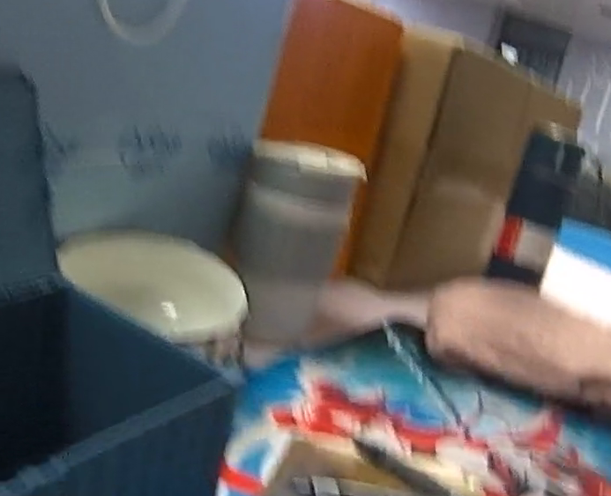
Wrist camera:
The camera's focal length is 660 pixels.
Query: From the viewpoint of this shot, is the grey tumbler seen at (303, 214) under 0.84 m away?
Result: yes
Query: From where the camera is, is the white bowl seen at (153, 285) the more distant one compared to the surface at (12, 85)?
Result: yes
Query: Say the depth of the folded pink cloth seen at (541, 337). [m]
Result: 0.533 m
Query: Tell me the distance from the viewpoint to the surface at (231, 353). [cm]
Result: 33.5 cm
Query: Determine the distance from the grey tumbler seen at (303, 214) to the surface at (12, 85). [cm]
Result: 23.5 cm
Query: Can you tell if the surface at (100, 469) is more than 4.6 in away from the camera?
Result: yes
